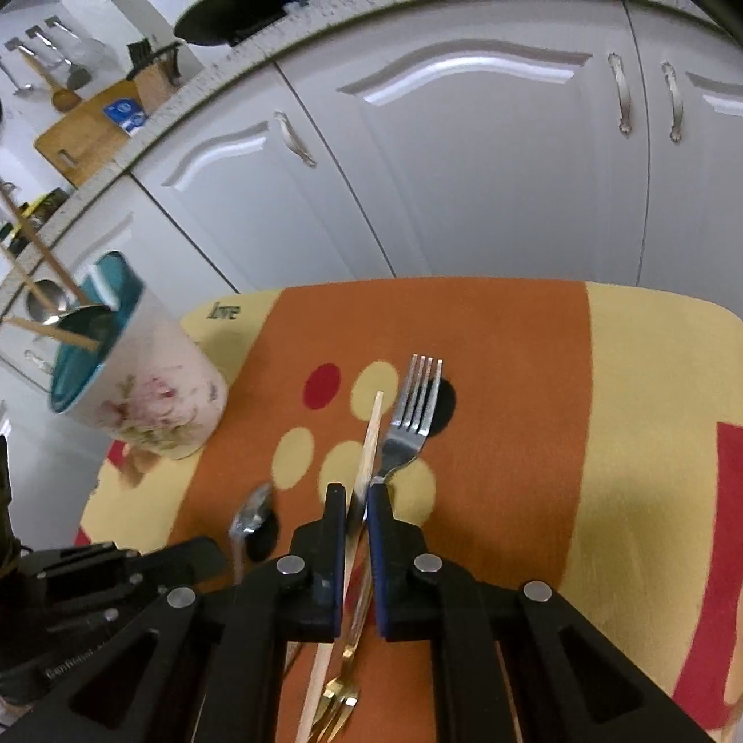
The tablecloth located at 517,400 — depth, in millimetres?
177 millimetres
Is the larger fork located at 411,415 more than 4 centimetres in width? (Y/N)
N
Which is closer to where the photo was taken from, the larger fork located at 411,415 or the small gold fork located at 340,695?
the small gold fork
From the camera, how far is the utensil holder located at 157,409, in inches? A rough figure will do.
9 inches
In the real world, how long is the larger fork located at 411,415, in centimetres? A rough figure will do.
7 centimetres
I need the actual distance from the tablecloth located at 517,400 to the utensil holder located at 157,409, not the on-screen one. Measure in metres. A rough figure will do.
0.23 metres
